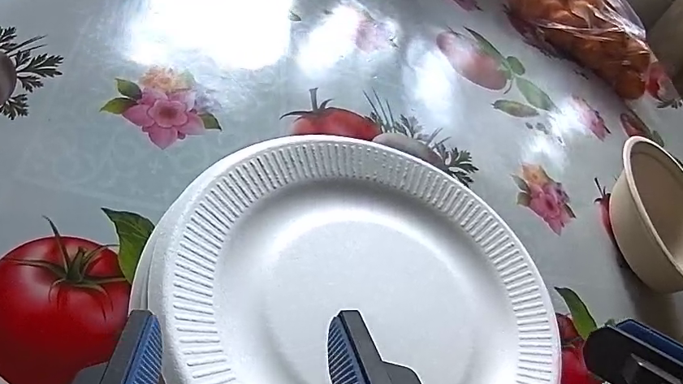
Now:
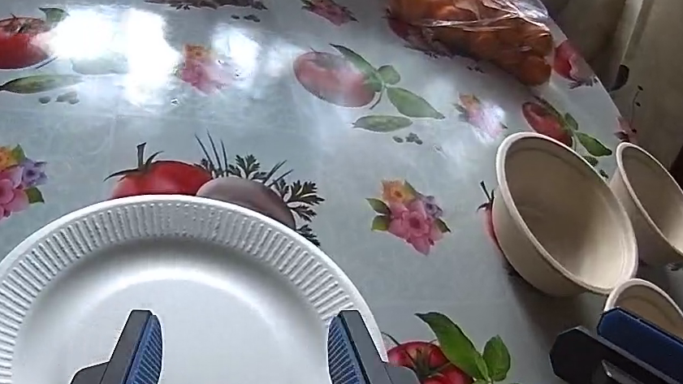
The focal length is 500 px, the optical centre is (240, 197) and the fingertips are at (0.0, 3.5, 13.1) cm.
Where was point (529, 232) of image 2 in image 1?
[651, 225]
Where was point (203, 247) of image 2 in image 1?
[391, 194]
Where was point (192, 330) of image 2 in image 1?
[386, 274]
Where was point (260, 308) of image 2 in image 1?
[447, 261]
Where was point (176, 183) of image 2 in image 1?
[351, 131]
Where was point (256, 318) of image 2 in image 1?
[443, 270]
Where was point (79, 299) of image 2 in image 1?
[275, 232]
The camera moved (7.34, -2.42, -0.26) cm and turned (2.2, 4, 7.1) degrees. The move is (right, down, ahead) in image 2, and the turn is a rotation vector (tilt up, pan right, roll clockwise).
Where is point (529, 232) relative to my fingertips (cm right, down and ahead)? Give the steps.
Match in image 1: (651, 225)
Lens distortion: too large to triangulate
Estimated depth ≈ 24.9 cm
Right of the camera ≈ 16.4 cm
Down from the camera ≈ 2.0 cm
From the fingertips = (right, down, depth) − fingertips = (16.4, 2.0, 24.9) − (0.0, 3.5, 13.1) = (16.4, -1.5, 11.8) cm
If I closed now, would that point be between the fingertips? no
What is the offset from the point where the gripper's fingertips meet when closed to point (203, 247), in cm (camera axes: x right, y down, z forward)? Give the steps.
Match in image 1: (391, 194)
Lens distortion: small
Corrected for the turn = (391, 194) rotated by (-2.2, -4, -7.1) degrees = (353, 197)
Parallax in x = 353 − 203 = 150 px
Pixels from centre = 353 − 240 = 113 px
Depth = (focal length × move right − pixels from centre × move ahead) / parallax = (500 × 7.34 − 113 × (-0.26)) / 150 = (3670 − (-29.38)) / 150 = 3699.38 / 150 = 24.7 cm
Right of the camera = (x − centre x) × depth / focal length = (203 − 240) × 24.7 / 500 = -1.8 cm
Down from the camera = (y − centre y) × depth / focal length = (247 − 197) × 24.7 / 500 = 2.5 cm
From the fingertips = (right, down, depth) − fingertips = (-1.8, 2.5, 24.7) − (0.0, 3.5, 13.1) = (-1.8, -1.0, 11.6) cm
If I closed now, would that point be between the fingertips? no
